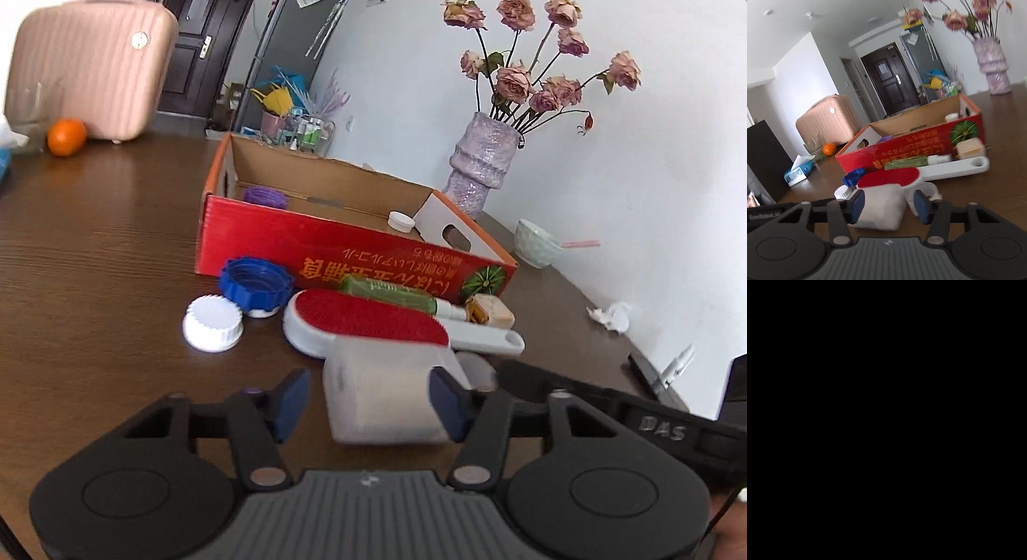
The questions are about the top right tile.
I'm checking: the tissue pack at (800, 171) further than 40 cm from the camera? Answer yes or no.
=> Yes.
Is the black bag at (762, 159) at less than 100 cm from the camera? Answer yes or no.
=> Yes.
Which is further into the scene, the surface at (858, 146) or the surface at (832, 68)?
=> The surface at (832, 68).
